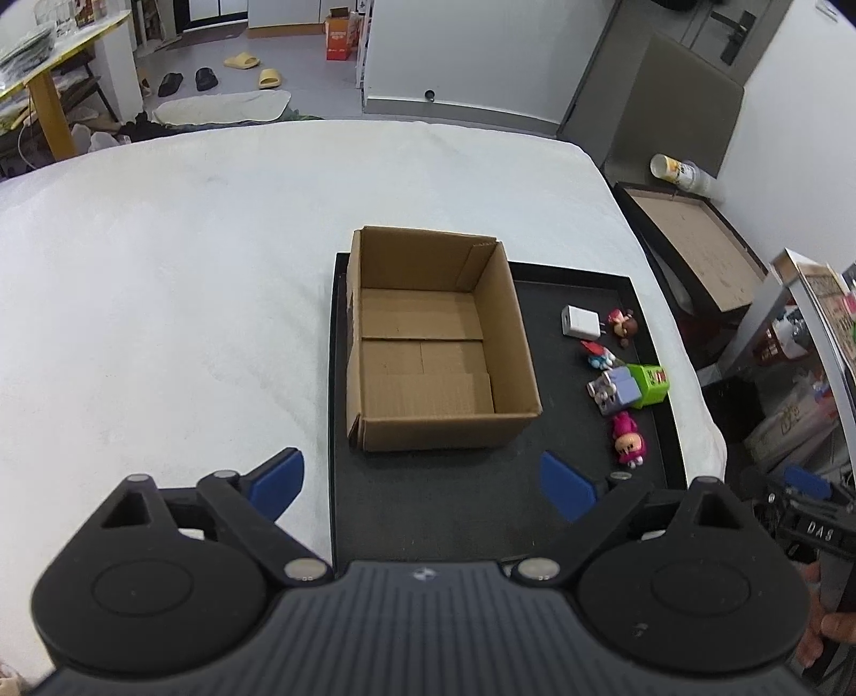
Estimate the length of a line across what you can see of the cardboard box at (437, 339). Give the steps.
True span ≈ 16.0 cm
Edge pixels: (348, 339), (526, 339)
Span in the image = 526 - 348 = 178 px
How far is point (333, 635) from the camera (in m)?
0.04
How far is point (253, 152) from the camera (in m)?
0.57
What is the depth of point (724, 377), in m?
0.71
